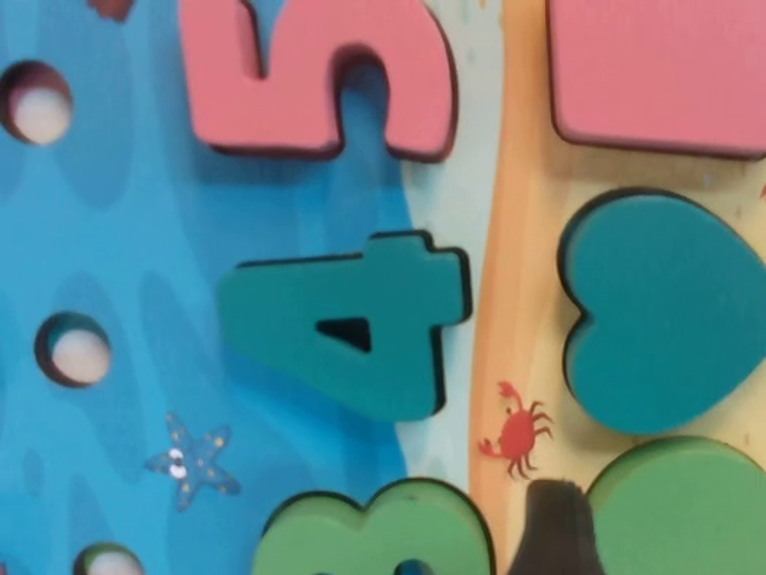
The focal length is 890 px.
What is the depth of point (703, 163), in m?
0.138
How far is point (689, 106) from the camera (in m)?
0.129
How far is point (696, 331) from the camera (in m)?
0.135
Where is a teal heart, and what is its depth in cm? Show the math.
Pixel: (667, 315)
Edges: (566, 227), (731, 391)
Apparent span = √((731 − 566)² + (391 − 227)²) = 233 px
Real span ≈ 3.6 cm
Distance = focal length × real span / apparent span = 890 × 3.6 / 233 = 13.8 cm
